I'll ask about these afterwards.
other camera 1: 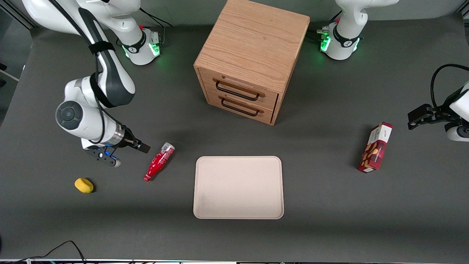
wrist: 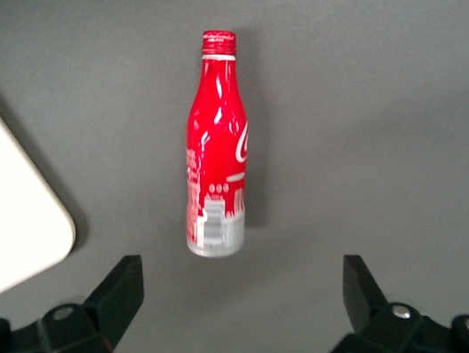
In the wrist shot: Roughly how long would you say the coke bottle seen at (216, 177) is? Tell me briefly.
Around 0.186 metres long.
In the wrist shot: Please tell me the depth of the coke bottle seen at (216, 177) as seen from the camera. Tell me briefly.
Looks like 0.275 metres.
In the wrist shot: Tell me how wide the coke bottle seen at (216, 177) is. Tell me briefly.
Looks like 0.049 metres.
